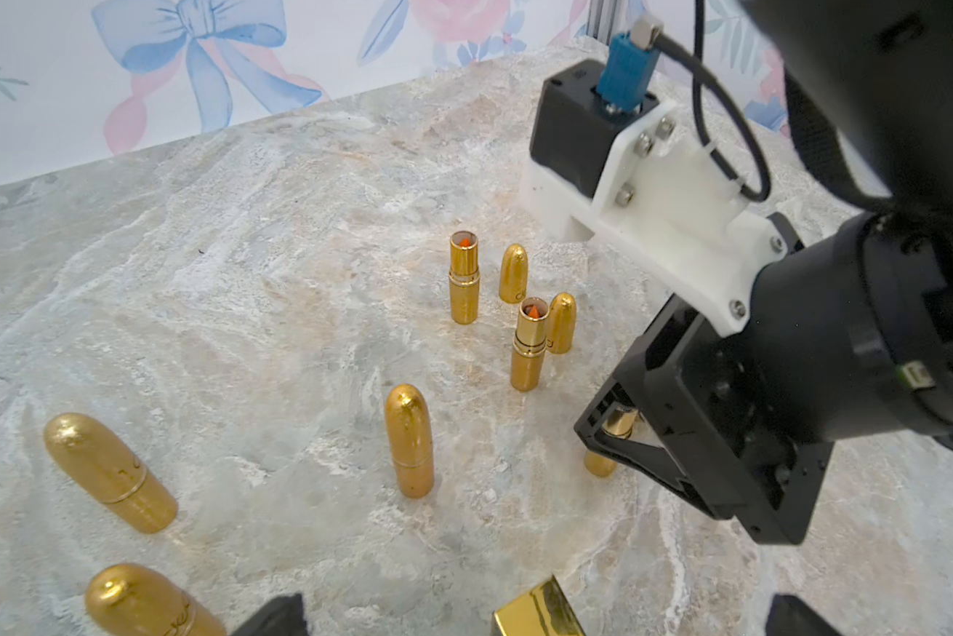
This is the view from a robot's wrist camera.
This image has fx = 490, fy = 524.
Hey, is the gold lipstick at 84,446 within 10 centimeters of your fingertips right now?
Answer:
No.
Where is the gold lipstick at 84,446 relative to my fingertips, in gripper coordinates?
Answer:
Left by 16.9 centimeters; down by 2.8 centimeters; forward by 8.3 centimeters.
